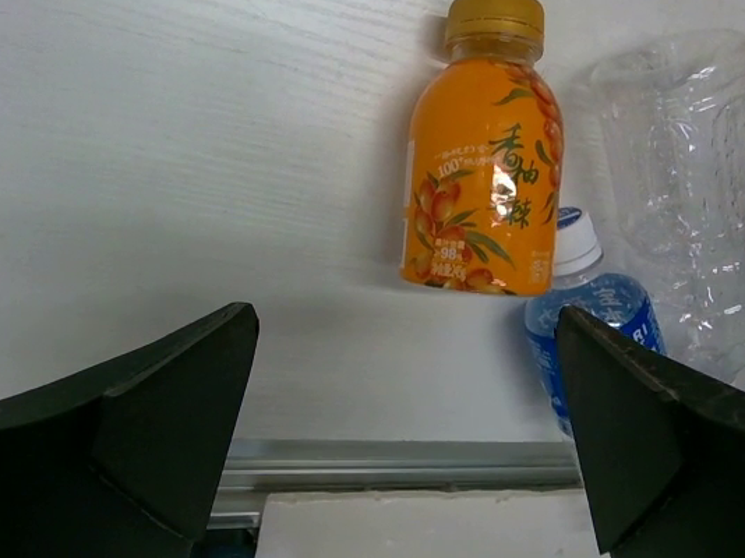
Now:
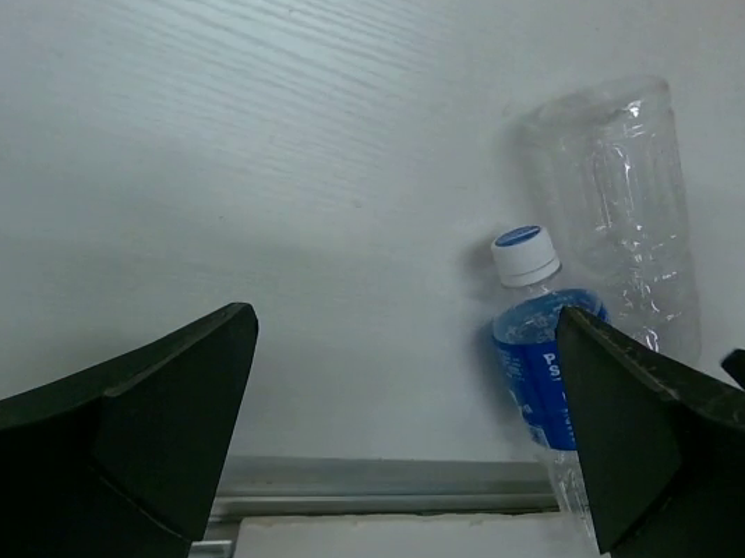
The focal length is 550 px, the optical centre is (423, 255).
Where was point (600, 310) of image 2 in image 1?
[643, 302]
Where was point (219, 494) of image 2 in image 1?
[248, 465]
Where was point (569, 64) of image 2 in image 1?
[630, 24]
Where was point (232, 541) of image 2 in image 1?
[259, 514]
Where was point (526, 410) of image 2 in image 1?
[555, 402]
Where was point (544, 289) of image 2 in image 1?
[582, 279]
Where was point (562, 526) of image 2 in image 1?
hidden
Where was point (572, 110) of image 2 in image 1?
[630, 78]
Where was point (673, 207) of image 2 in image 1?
[742, 183]
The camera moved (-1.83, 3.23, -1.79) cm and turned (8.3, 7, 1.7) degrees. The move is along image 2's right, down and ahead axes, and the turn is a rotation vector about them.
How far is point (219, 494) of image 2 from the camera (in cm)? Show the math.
In image 1: (248, 465)
Lens distortion: small
Corrected for the turn = (248, 465) rotated by (-8.3, -7, -1.7) degrees = (163, 583)
Disparity in y = 583 - 494 = 89 px
Pixels from centre = 583 - 255 = 328 px
Depth = (focal length · move down - pixels from centre · move ahead) / disparity = (550 · 3.23 - 328 · (-1.79)) / 89 = (1776.5 - (-587.12)) / 89 = 2363.62 / 89 = 26.6 cm
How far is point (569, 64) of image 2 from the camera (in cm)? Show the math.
In image 1: (630, 24)
Lens distortion: small
Corrected for the turn = (630, 24) rotated by (-8.3, -7, -1.7) degrees = (543, 115)
Disparity in y = 115 - 64 = 51 px
Pixels from centre = 115 - 255 = -140 px
Depth = (focal length · move down - pixels from centre · move ahead) / disparity = (550 · 3.23 - (-140) · (-1.79)) / 51 = (1776.5 - 250.6) / 51 = 1525.9 / 51 = 29.9 cm
